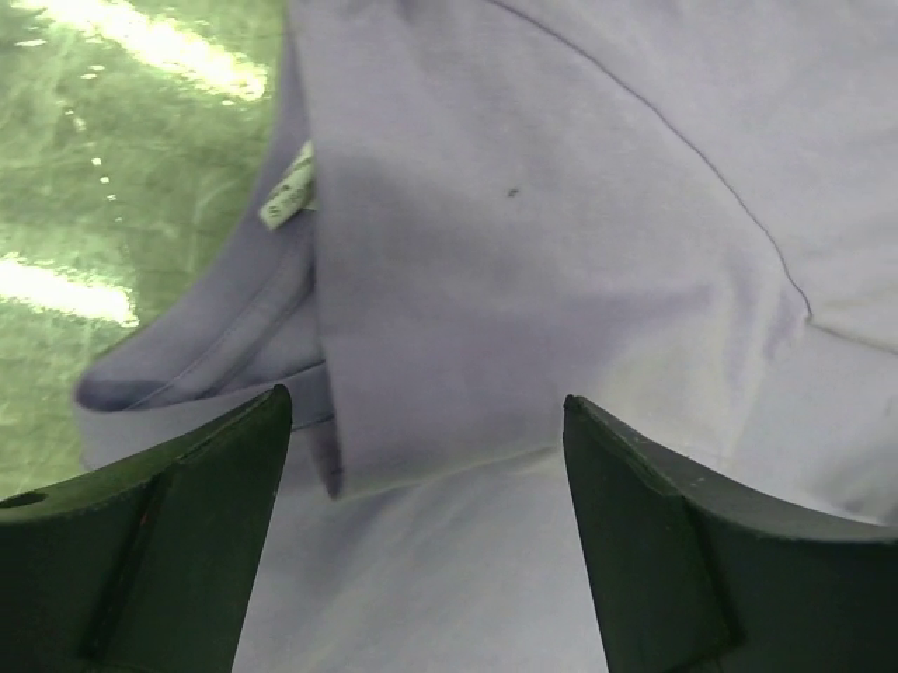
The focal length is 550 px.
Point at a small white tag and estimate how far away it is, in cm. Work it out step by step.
Position in the image: (291, 196)
Edge pixels: (283, 180), (316, 204)
Apparent size = √((316 - 283)² + (204 - 180)²) = 41 px
True size ≈ 1.1 cm
Distance from the camera = focal length × true size / apparent size = 550 × 1.1 / 41 = 14.8 cm
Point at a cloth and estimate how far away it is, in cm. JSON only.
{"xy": [622, 204], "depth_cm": 19.1}
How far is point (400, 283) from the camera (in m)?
0.17
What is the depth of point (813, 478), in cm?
28.1
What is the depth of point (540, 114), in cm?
17.1
